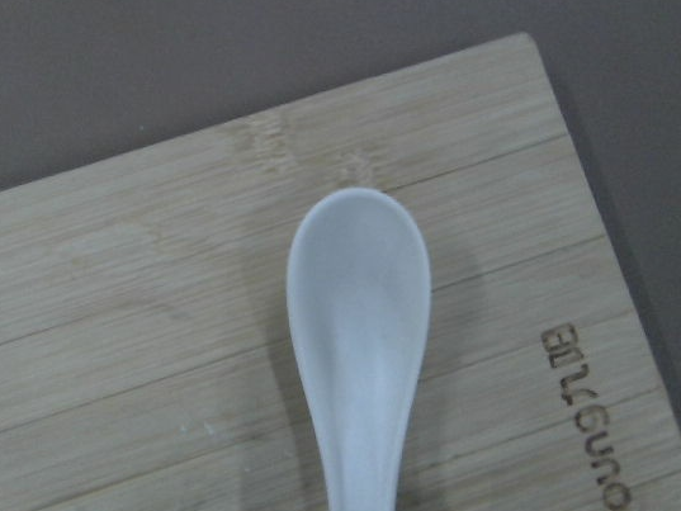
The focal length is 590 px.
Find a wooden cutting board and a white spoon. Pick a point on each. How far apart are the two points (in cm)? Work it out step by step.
Wooden cutting board: pixel (105, 388), depth ≈ 15.9 cm
White spoon: pixel (359, 279), depth ≈ 15.9 cm
Gap across the image ≈ 7.5 cm
Depth gap = 15.9 - 15.9 = 0.0 cm
Total distance = √(gap across the image² + depth gap²) = √(7.5² + 0.0²) = 7.5 cm
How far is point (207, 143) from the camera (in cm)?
16.8
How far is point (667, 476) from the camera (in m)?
0.160
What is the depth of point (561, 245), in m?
0.167
